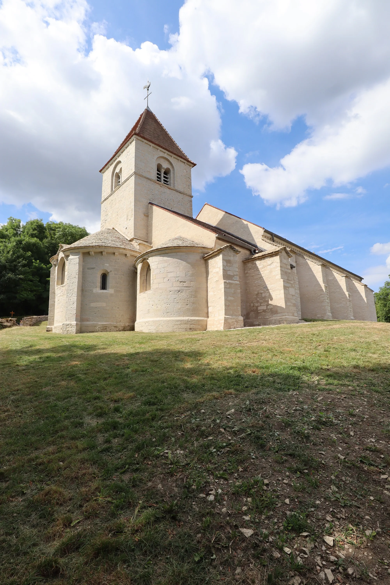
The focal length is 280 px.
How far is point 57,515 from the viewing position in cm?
250

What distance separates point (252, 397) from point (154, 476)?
2.16 meters

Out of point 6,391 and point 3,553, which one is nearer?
point 3,553

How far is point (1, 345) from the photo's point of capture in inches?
447

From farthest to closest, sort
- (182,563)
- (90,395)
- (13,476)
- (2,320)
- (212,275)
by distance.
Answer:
(2,320), (212,275), (90,395), (13,476), (182,563)

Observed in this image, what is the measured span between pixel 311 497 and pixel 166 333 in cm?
1116

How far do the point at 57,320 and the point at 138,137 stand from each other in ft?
50.1

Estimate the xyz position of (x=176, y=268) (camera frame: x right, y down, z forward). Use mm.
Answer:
(-983, -1291, 15172)

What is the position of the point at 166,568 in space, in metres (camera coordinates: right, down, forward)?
(-0.21, 2.02, 2.04)

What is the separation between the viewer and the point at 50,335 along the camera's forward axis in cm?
1427

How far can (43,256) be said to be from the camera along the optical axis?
34781 millimetres

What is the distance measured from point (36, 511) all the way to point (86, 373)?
4.14 m

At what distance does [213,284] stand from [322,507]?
41.2ft

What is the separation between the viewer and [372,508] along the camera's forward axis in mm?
2479

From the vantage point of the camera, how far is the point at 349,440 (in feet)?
11.1

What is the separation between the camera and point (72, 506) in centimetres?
262

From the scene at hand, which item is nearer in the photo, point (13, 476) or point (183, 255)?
point (13, 476)

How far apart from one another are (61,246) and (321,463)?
19.4 metres

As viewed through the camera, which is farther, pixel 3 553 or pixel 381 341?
pixel 381 341

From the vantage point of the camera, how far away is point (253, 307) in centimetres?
1686

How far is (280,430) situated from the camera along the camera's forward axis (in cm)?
363

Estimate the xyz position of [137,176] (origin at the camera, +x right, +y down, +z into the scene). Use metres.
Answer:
(-4.43, -8.89, 21.44)

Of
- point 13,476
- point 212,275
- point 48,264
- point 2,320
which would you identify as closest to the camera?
point 13,476
